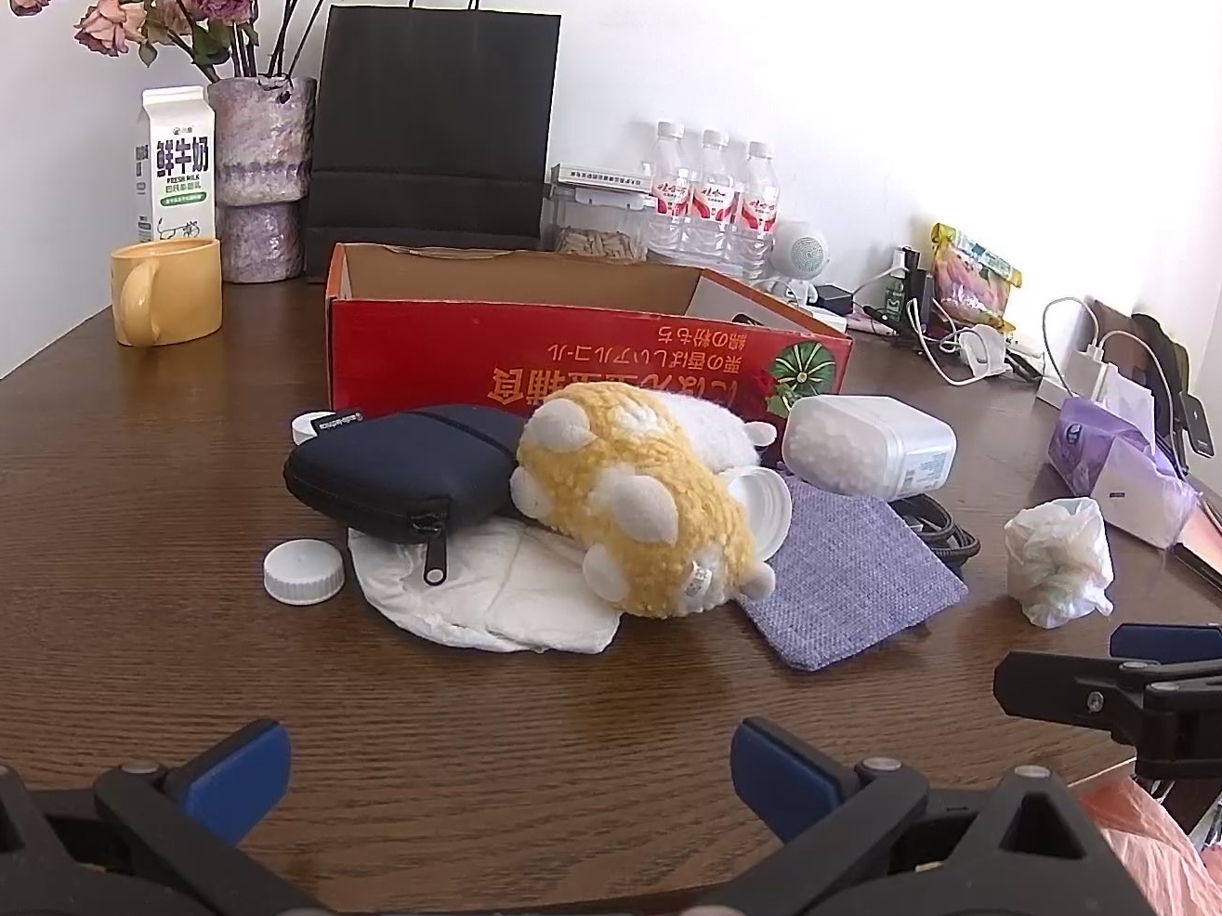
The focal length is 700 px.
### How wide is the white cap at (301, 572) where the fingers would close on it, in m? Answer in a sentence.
The breadth of the white cap at (301, 572) is about 0.029 metres.

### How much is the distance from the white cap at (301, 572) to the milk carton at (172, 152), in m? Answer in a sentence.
The direct distance between the white cap at (301, 572) and the milk carton at (172, 152) works out to 0.582 metres.

